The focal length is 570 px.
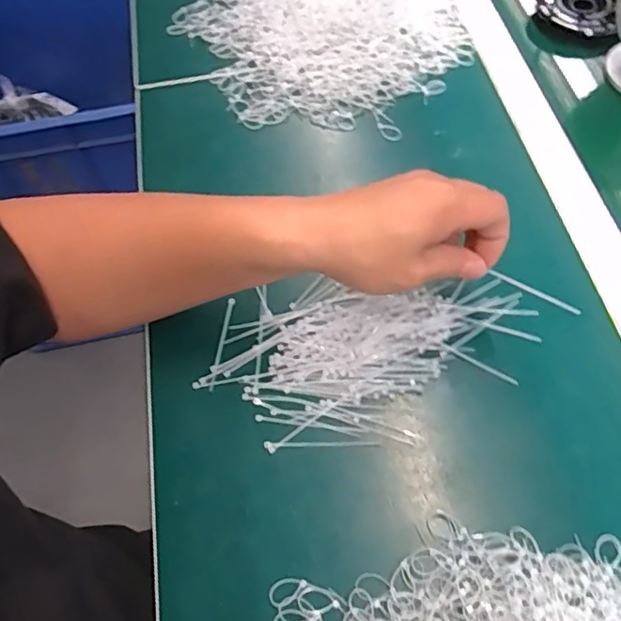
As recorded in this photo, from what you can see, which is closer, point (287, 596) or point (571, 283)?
point (287, 596)

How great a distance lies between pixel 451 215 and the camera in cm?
33.0

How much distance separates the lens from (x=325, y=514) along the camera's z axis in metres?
0.36

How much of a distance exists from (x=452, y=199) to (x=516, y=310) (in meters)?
0.14

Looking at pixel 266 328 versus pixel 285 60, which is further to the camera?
pixel 285 60

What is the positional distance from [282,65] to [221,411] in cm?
37.2

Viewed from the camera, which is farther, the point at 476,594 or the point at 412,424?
the point at 412,424

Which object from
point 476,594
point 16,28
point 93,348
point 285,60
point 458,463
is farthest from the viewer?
point 93,348

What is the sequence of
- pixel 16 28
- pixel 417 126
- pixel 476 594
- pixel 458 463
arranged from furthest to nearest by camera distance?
pixel 16 28 → pixel 417 126 → pixel 458 463 → pixel 476 594

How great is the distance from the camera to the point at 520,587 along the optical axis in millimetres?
309

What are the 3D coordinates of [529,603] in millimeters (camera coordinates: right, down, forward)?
(123, 166, 303)

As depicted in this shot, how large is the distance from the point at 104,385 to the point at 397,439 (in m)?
1.00

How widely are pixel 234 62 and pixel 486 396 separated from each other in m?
0.43

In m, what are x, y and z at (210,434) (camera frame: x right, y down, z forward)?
(-0.068, 0.086, 0.394)

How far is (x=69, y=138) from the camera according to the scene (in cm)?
86.6

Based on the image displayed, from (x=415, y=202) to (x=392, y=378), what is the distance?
0.13 metres

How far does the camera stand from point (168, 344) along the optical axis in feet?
1.43

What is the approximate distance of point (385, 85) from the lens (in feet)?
1.85

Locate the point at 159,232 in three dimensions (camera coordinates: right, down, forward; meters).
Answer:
(-0.091, -0.047, 0.356)

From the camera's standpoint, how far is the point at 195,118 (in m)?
0.58

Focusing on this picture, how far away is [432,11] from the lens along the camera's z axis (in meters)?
0.62

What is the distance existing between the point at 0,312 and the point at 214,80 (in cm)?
37.2

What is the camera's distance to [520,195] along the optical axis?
0.48 metres
